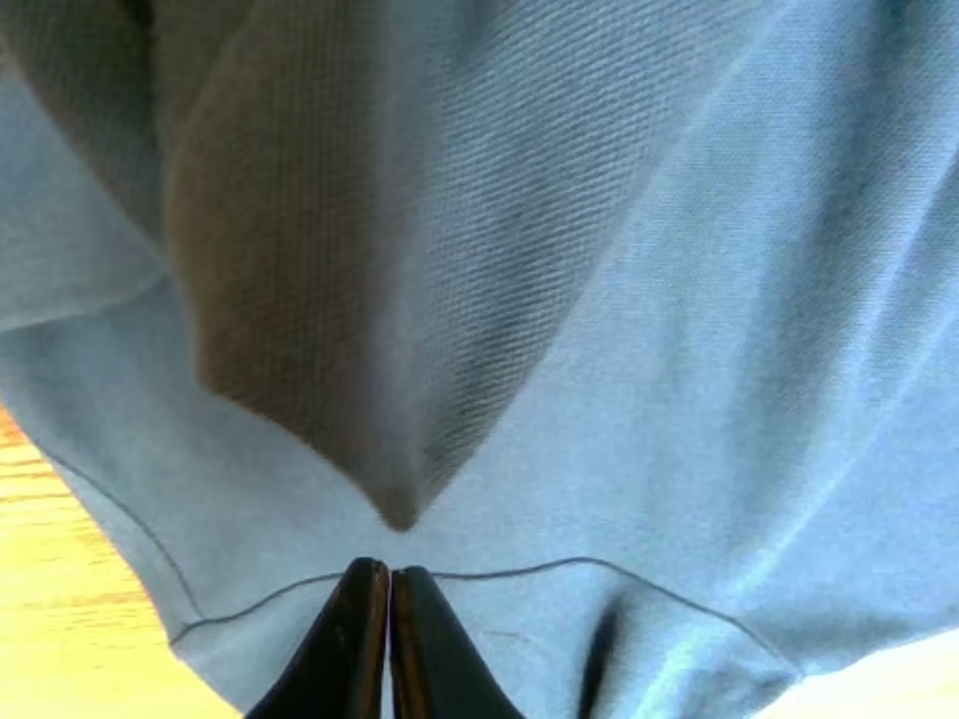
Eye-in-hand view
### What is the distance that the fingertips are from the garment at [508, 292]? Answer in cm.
5.7 centimeters.

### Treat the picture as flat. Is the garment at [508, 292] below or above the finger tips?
Above.

